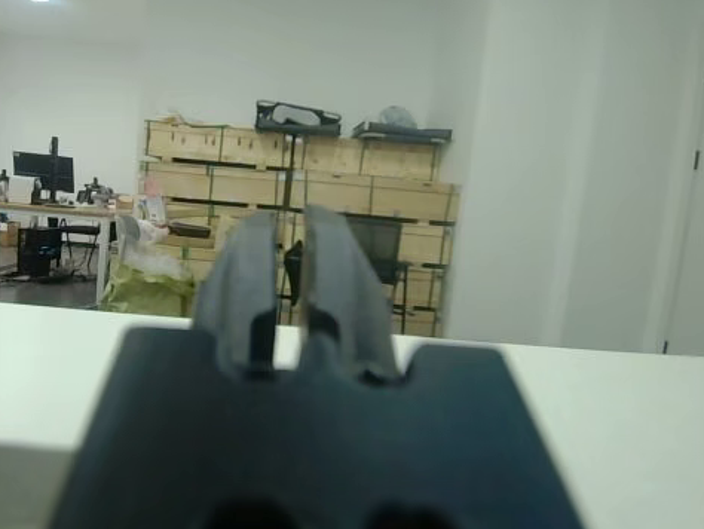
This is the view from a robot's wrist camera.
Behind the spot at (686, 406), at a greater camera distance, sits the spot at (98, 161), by three hundred seventy-two centimetres.
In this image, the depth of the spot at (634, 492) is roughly thirty-six centimetres.
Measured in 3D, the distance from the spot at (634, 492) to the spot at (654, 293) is two hundred thirty-eight centimetres.
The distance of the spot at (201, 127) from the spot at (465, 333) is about one hundred ninety-nine centimetres.
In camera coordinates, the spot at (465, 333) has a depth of two hundred fifty-three centimetres.
